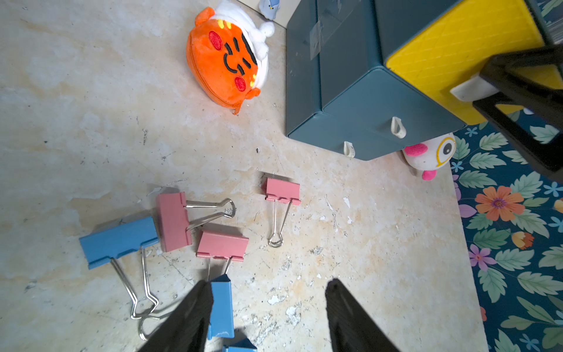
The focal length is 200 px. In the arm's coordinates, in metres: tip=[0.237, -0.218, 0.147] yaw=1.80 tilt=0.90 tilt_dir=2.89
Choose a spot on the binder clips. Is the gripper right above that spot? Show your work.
Binder clips: at (222, 245)
Going straight down, the gripper lands at: (208, 263)
Gap right in the picture ≈ 0.009 m
Gap up in the picture ≈ 0.017 m
Picture right, in the arm's axes = (cos(yaw), sin(yaw)) = (cos(1.80), sin(1.80)) = (-0.227, 0.974)
Picture up, in the arm's axes = (-sin(yaw), cos(yaw)) = (-0.974, -0.227)
Move = gap right * picture right + gap up * picture up = 0.009 * (-0.227, 0.974) + 0.017 * (-0.974, -0.227) = (-0.019, 0.005) m
Goal = tip + move = (0.237, -0.218) + (-0.019, 0.005) = (0.218, -0.213) m
Length of the move = sqrt((-0.019)^2 + 0.005^2) = 0.01965 m
Lined up (within 0.02 m)? 0.01965 < 0.02, so yes
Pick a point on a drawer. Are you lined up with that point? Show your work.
Drawer: at (351, 91)
Going straight down, the gripper lands at: (208, 263)
Gap right in the picture ≈ 0.100 m
Gap up in the picture ≈ 0.157 m
Picture right, in the arm's axes = (cos(yaw), sin(yaw)) = (cos(1.80), sin(1.80)) = (-0.227, 0.974)
Picture up, in the arm's axes = (-sin(yaw), cos(yaw)) = (-0.974, -0.227)
Move = gap right * picture right + gap up * picture up = 0.100 * (-0.227, 0.974) + 0.157 * (-0.974, -0.227) = (-0.176, 0.062) m
Goal = tip + move = (0.237, -0.218) + (-0.176, 0.062) = (0.061, -0.156) m
Length of the move = sqrt((-0.176)^2 + 0.062^2) = 0.187 m
Lined up (within 0.02 m)? 0.187 >= 0.02, so no
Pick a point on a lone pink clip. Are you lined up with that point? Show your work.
Lone pink clip: at (282, 189)
Going straight down, the gripper lands at: (208, 263)
Gap right in the picture ≈ 0.080 m
Gap up in the picture ≈ 0.080 m
Picture right, in the arm's axes = (cos(yaw), sin(yaw)) = (cos(1.80), sin(1.80)) = (-0.227, 0.974)
Picture up, in the arm's axes = (-sin(yaw), cos(yaw)) = (-0.974, -0.227)
Move = gap right * picture right + gap up * picture up = 0.080 * (-0.227, 0.974) + 0.080 * (-0.974, -0.227) = (-0.096, 0.060) m
Goal = tip + move = (0.237, -0.218) + (-0.096, 0.060) = (0.141, -0.158) m
Length of the move = sqrt((-0.096)^2 + 0.060^2) = 0.113 m
Lined up (within 0.02 m)? 0.113 >= 0.02, so no
